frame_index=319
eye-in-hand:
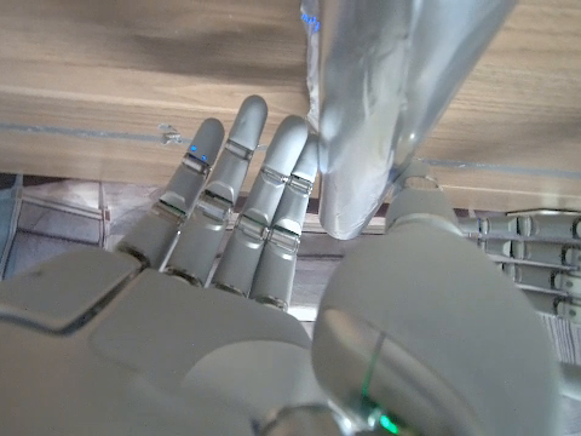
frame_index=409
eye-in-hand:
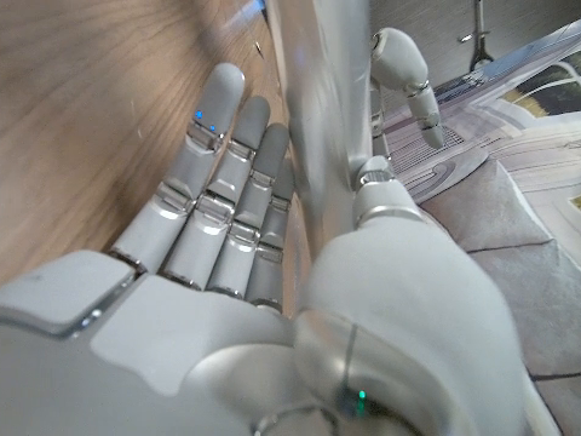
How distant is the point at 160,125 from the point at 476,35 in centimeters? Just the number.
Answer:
216.0
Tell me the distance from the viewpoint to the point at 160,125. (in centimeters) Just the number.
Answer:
17.6
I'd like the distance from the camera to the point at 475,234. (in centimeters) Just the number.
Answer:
54.4
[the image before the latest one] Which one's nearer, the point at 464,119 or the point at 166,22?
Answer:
point at 166,22
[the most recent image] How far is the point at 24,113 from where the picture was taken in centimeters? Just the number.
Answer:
9.6
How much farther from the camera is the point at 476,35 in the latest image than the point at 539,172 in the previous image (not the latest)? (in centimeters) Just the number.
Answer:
142.0
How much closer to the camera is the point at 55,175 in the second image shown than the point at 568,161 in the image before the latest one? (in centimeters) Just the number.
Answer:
19.5
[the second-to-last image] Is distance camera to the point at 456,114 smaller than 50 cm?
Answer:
yes
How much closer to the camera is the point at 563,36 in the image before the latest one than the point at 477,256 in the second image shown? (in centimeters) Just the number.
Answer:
37.6
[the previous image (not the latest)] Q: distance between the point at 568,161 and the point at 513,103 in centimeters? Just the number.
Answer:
15.3
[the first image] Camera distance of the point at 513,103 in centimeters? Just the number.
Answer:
20.0
